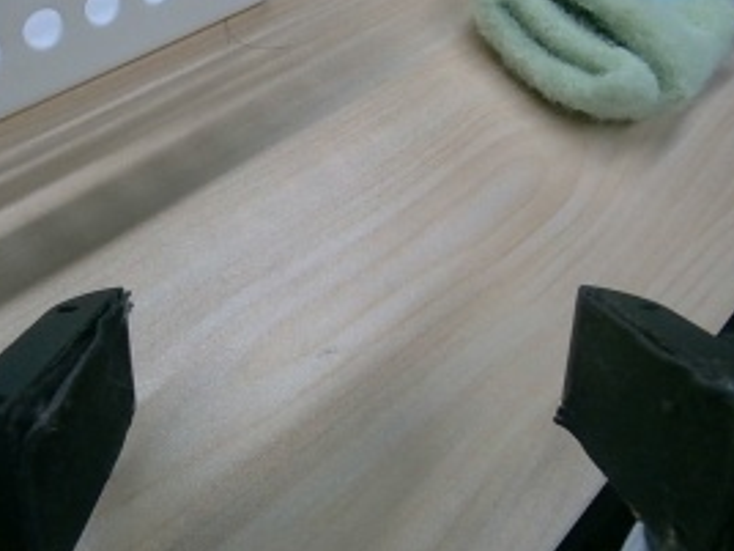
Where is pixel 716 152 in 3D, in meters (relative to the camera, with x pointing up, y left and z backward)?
(0.038, -0.107, -0.196)

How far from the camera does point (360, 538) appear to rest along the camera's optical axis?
111mm

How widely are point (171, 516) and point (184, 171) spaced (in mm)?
78

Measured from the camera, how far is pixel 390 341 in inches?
5.22

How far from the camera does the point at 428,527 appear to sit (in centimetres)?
11.5

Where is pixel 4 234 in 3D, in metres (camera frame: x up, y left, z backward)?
(0.009, 0.078, -0.120)

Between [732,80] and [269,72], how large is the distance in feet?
0.533

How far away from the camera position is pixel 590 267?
0.158 metres

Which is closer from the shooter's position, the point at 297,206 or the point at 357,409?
the point at 357,409

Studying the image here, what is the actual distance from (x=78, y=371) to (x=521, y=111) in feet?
0.497

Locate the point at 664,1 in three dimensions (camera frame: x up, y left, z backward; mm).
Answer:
(83, -89, -189)

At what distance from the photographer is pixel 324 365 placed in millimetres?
125

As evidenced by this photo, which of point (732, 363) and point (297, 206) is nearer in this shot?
point (732, 363)

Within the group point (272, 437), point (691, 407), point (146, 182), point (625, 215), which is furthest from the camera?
point (625, 215)

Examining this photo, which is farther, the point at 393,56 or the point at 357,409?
the point at 393,56

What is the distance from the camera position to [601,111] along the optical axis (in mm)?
179

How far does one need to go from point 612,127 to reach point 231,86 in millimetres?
115

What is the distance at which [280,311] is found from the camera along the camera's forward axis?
0.129 metres

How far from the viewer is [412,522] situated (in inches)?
4.52

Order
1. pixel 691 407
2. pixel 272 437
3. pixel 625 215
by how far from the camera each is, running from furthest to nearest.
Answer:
pixel 625 215, pixel 272 437, pixel 691 407

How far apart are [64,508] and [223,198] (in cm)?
8.6

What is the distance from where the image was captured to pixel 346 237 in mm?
143

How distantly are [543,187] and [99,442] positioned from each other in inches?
5.23
